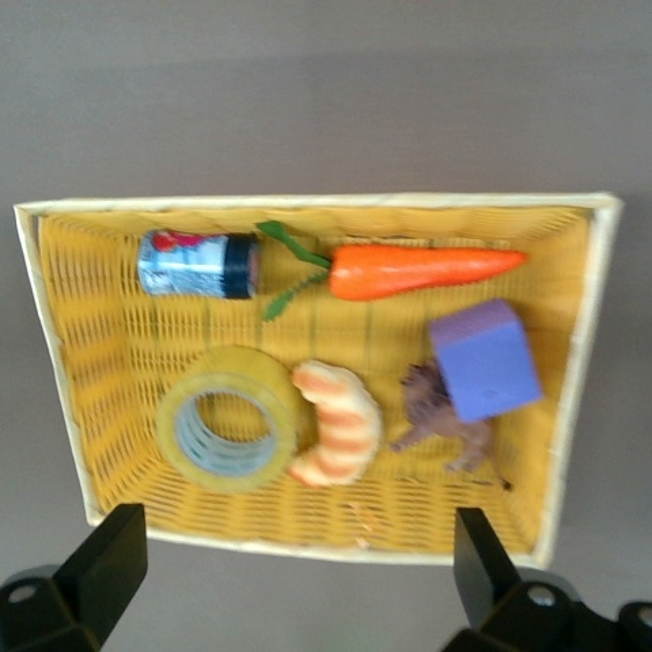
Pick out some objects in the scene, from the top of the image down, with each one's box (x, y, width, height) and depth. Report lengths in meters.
1. yellow wicker basket: [15, 194, 606, 372], 0.445 m
2. orange toy carrot: [257, 221, 270, 100], 0.375 m
3. blue cylindrical container: [139, 230, 120, 69], 0.368 m
4. blue foam block: [429, 299, 113, 123], 0.359 m
5. yellow tape roll: [156, 346, 146, 147], 0.439 m
6. toy shrimp: [288, 360, 95, 126], 0.413 m

